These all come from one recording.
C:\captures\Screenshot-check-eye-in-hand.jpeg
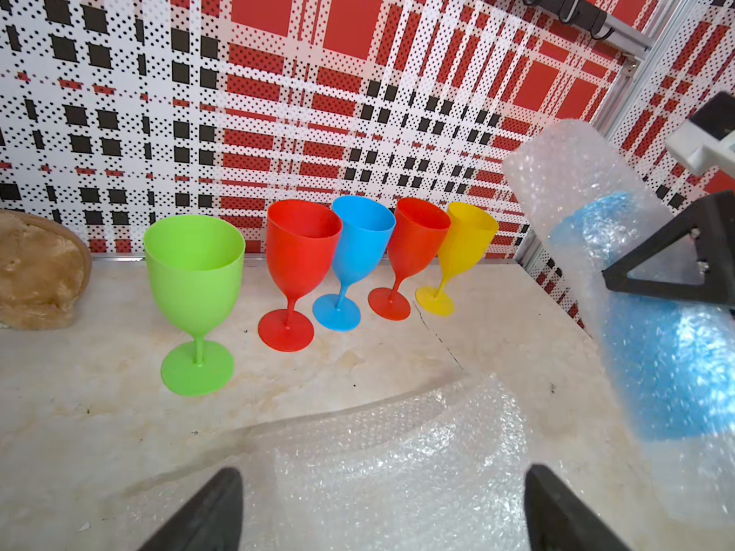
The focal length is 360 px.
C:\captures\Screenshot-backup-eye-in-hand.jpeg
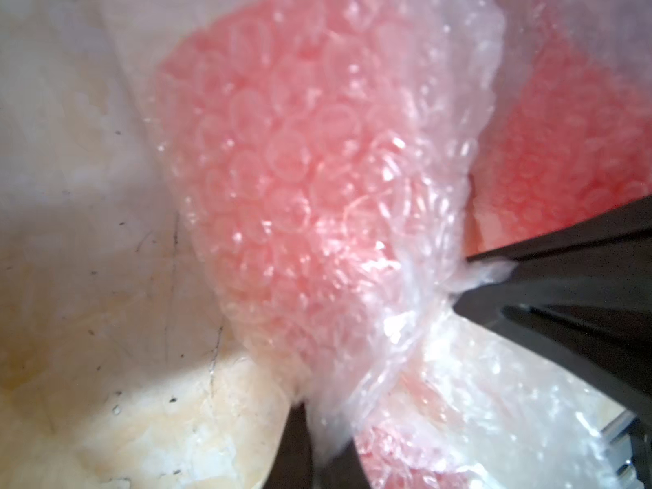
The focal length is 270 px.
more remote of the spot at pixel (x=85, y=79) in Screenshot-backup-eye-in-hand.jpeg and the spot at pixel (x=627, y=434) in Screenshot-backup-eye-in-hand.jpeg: spot at pixel (x=627, y=434) in Screenshot-backup-eye-in-hand.jpeg
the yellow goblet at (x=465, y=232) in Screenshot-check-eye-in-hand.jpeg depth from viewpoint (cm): 53
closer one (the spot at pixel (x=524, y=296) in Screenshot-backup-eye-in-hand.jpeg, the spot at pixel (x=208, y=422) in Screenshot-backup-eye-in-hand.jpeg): spot at pixel (x=524, y=296) in Screenshot-backup-eye-in-hand.jpeg
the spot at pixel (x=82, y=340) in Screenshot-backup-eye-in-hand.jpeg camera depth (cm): 11
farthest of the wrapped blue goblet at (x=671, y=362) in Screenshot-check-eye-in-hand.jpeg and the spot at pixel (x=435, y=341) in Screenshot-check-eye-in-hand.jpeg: spot at pixel (x=435, y=341) in Screenshot-check-eye-in-hand.jpeg
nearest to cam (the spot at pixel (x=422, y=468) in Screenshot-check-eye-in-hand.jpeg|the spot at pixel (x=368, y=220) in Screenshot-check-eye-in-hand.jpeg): spot at pixel (x=422, y=468) in Screenshot-check-eye-in-hand.jpeg
